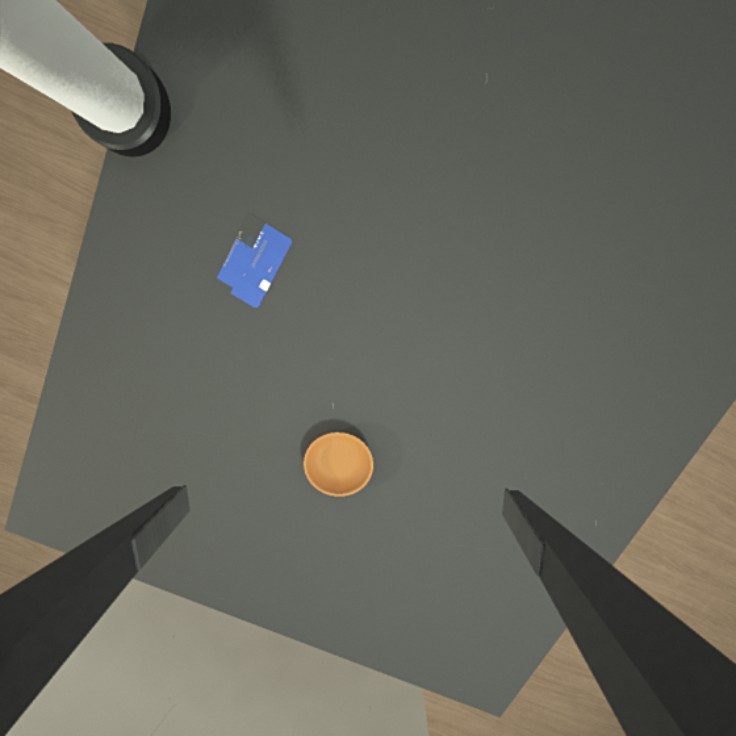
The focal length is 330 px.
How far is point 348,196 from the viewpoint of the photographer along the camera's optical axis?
13.75 inches

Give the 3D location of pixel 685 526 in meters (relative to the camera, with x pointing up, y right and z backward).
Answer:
(-0.682, 1.367, -1.413)

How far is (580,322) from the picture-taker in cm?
37.5

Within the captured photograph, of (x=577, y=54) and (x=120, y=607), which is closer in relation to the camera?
(x=577, y=54)

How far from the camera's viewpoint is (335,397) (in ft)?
1.30

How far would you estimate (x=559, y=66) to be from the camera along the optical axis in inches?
12.72

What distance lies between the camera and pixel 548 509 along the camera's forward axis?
42.5cm

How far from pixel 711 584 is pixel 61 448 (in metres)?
2.37

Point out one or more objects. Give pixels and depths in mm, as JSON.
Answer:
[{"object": "bowl", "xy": [338, 464], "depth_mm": 410}, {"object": "card", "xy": [253, 260], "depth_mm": 363}]

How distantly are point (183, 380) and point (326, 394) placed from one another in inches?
6.78

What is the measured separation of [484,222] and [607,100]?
162 mm

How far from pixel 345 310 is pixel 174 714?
68.0cm

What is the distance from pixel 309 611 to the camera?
1.516 ft

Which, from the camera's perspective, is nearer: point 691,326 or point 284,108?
point 284,108

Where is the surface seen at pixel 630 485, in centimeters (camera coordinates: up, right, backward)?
(-15.0, 33.4, -41.8)

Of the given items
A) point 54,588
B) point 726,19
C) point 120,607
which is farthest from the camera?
point 120,607

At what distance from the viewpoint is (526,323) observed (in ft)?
1.23

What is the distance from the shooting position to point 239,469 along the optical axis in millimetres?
417
